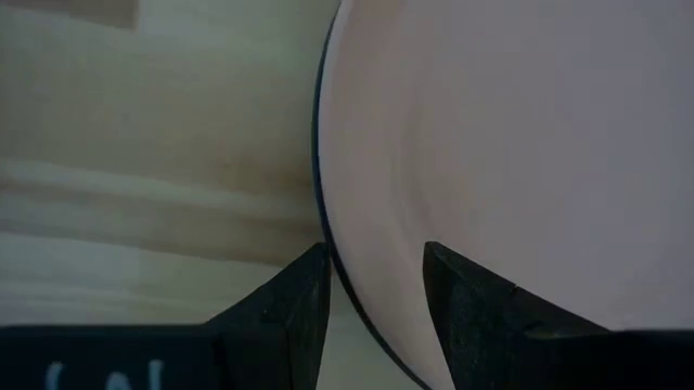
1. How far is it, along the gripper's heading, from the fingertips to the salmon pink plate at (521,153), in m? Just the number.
0.040
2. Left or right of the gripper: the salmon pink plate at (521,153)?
right
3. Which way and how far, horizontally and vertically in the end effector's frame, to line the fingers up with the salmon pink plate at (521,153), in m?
right 0.058; up 0.025
